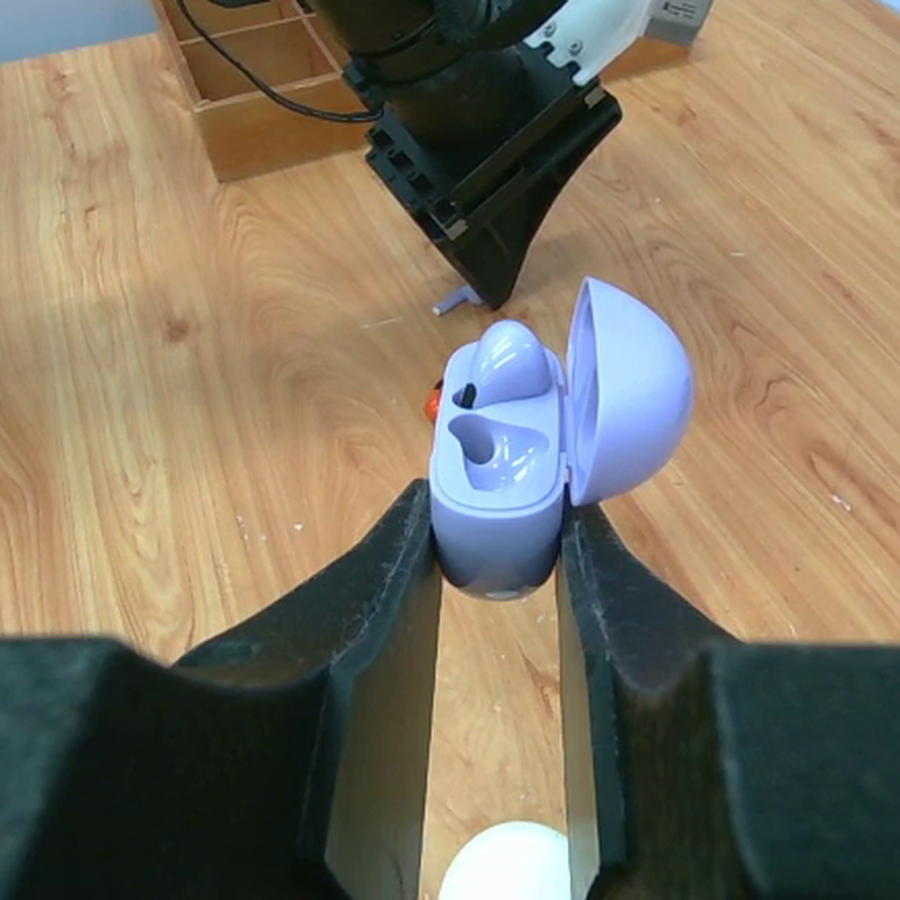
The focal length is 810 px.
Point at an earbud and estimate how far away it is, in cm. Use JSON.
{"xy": [509, 370], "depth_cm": 13.3}
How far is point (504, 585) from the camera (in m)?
0.121
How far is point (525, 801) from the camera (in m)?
0.269
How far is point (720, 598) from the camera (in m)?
0.317
